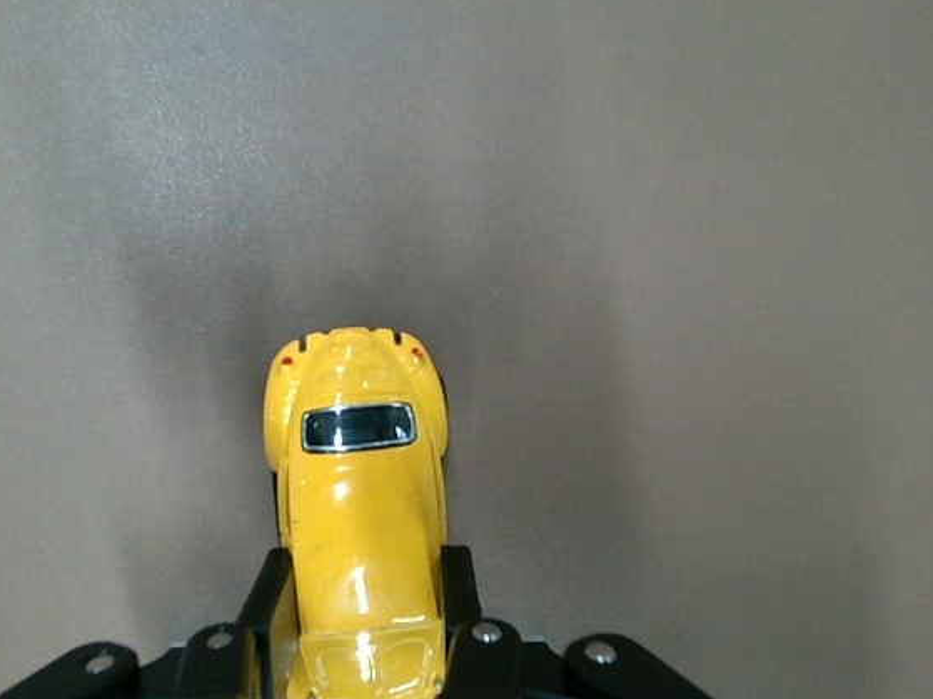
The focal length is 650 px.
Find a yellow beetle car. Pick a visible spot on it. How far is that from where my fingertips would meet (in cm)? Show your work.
Where the fingertips would meet: pixel (370, 578), depth ~ 16.4 cm
Yellow beetle car: pixel (358, 507), depth ~ 14.7 cm
Forward = object depth - fingertip depth = 14.7 - 16.4 = -1.7 cm
Right of the fingertips ~ -0.2 cm
Down from the fingertips ~ -2.2 cm
Straight-line distance = sqrt(forward**2 + right**2 + down**2) = sqrt((-1.7)**2 + (-0.2)**2 + (-2.2)**2) = 2.8 cm
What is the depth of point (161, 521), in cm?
18.0
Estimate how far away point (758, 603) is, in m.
0.212
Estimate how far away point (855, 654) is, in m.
0.220
